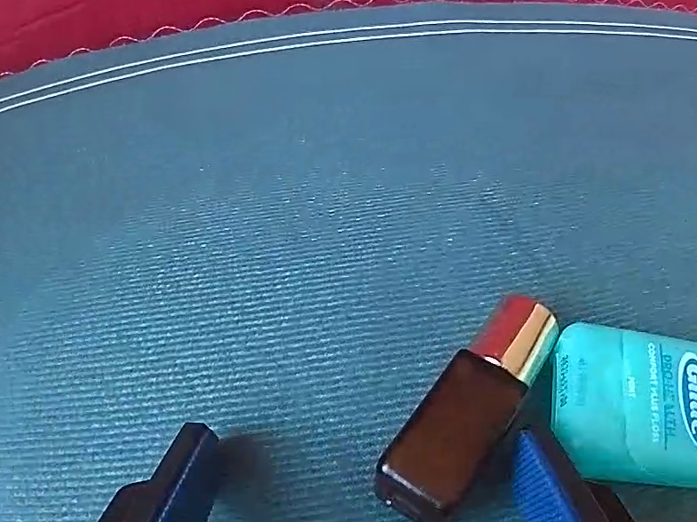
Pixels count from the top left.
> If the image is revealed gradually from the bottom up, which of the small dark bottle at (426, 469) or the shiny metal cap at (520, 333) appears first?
the small dark bottle
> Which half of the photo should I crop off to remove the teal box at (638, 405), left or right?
right
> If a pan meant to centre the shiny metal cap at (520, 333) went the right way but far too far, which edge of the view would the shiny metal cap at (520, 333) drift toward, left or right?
left
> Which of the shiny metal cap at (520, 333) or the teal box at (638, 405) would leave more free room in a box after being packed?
the shiny metal cap
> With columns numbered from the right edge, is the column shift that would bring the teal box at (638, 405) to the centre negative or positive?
positive
